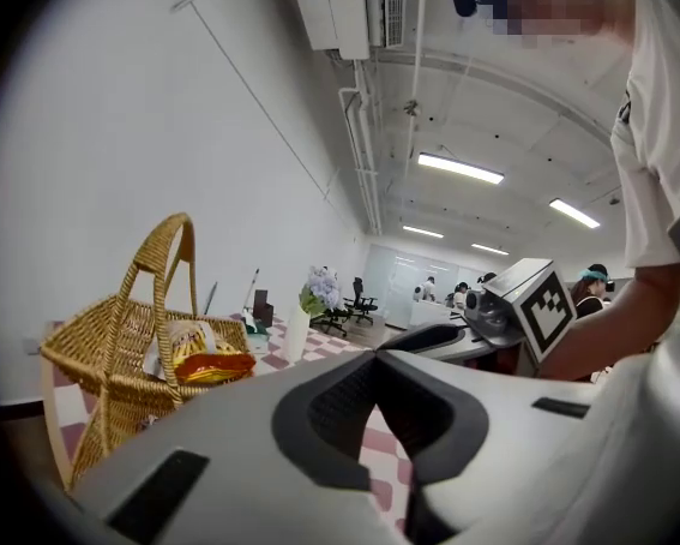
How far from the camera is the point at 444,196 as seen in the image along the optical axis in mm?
3358

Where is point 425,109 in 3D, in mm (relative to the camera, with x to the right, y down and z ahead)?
(1020, -2082, 1672)

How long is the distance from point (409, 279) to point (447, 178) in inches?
96.76

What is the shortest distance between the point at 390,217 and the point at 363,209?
936 millimetres

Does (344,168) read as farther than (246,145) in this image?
Yes

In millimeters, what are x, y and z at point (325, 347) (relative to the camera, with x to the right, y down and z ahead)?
(-66, 325, 767)

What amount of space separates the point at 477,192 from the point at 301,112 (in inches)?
132.13

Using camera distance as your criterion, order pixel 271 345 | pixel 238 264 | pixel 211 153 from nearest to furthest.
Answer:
pixel 271 345
pixel 211 153
pixel 238 264

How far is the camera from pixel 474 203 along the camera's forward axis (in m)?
3.142

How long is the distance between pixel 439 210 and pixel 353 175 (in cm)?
251.3

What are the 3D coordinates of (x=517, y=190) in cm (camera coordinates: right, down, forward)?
(310.9, -146.7, 216.4)

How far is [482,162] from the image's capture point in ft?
6.752

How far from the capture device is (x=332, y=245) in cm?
302.3

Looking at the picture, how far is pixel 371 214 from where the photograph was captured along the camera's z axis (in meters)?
3.666

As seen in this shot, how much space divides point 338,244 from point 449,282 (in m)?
2.932

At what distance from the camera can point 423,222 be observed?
4361mm

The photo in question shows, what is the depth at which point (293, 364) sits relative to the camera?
57.7 centimetres

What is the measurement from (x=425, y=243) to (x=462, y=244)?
1.018 meters

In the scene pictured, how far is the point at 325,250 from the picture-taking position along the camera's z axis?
2.840 m

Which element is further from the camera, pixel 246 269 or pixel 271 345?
pixel 246 269

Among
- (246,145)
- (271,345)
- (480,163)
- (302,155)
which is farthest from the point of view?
(480,163)

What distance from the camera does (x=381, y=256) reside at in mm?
4529

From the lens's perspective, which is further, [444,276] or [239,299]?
[444,276]
